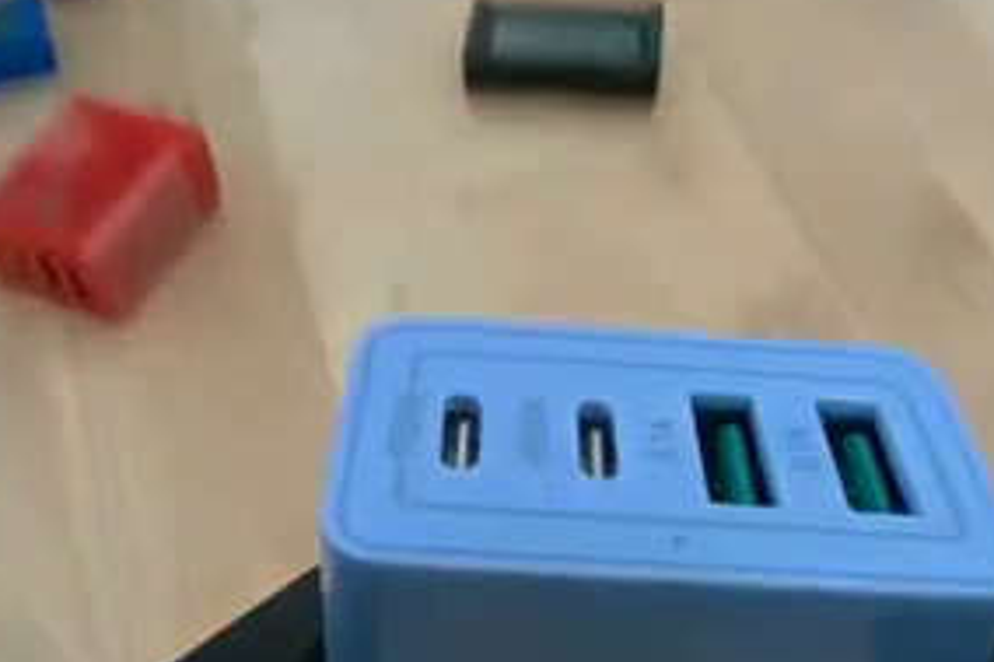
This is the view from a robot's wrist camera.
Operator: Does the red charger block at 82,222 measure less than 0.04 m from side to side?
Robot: No
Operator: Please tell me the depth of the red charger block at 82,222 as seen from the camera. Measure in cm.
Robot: 29.5
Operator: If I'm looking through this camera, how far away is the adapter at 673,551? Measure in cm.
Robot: 7.0
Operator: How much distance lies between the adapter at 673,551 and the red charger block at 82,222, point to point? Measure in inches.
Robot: 10.3
